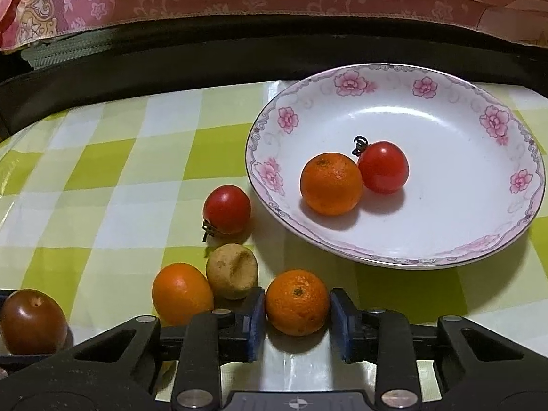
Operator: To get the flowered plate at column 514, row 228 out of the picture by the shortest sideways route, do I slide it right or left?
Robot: right
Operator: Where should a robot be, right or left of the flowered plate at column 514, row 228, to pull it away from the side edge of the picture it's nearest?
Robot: left
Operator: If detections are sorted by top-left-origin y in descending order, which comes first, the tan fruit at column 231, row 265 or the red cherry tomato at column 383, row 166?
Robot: the tan fruit
